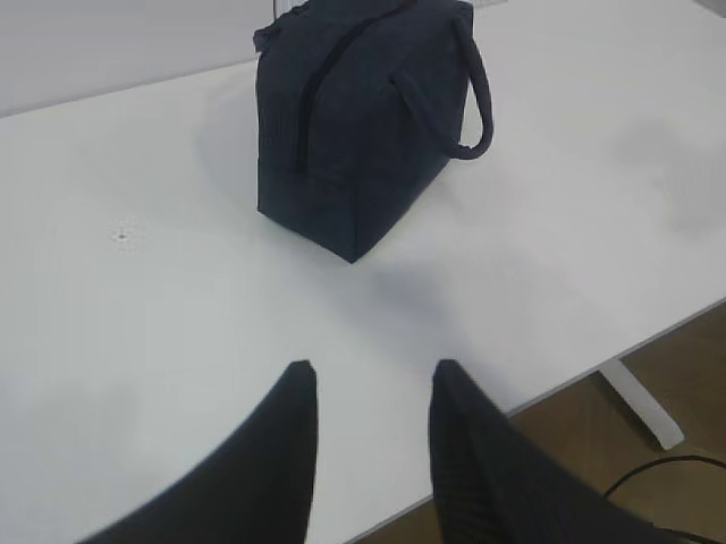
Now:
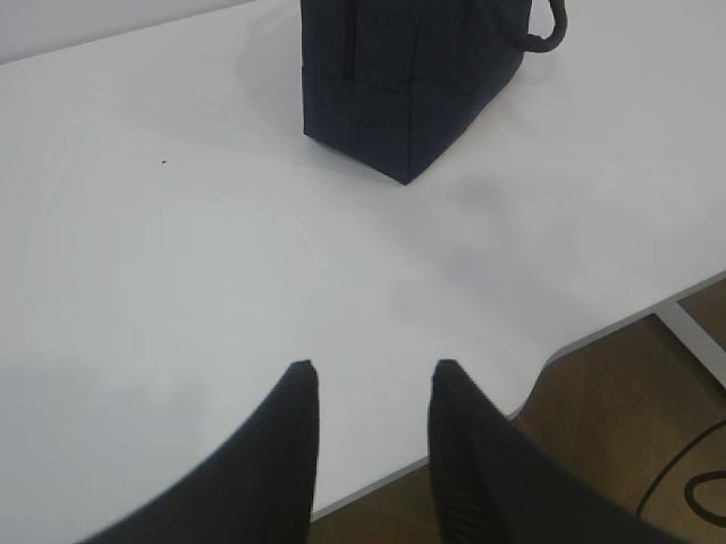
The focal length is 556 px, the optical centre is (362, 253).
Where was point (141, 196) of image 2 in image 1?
[97, 270]
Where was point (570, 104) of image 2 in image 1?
[499, 188]
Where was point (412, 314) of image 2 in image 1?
[355, 392]
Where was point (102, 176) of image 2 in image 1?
[58, 248]
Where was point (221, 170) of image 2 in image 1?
[177, 244]
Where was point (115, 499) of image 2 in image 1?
out of view
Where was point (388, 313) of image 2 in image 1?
[334, 391]
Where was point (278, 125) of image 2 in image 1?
[233, 199]
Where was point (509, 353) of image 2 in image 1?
hidden
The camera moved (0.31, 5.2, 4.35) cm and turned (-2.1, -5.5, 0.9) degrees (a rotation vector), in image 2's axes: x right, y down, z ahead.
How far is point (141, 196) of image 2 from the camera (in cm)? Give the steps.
Same point in image 1: (97, 270)
Lens distortion: small
Without the rotation = (97, 270) rotated by (2.1, 5.5, -0.9) degrees = (160, 253)
Parallax in y = 253 − 196 = 57 px
Pixels from centre = 253 − 253 = 0 px
Depth = (focal length × move down − pixels from centre × move ahead) / parallax = (556 × 5.2 − 0 × 4.35) / 57 = (2891.2 − 0) / 57 = 2891.2 / 57 = 50.7 cm
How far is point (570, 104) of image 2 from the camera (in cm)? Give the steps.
Same point in image 1: (499, 188)
Lens distortion: small
Without the rotation = (499, 188) rotated by (2.1, 5.5, -0.9) degrees = (557, 162)
Parallax in y = 162 − 104 = 58 px
Pixels from centre = 162 − 253 = -91 px
Depth = (focal length × move down − pixels from centre × move ahead) / parallax = (556 × 5.2 − (-91) × 4.35) / 58 = (2891.2 − (-395.85)) / 58 = 3287.05 / 58 = 56.7 cm
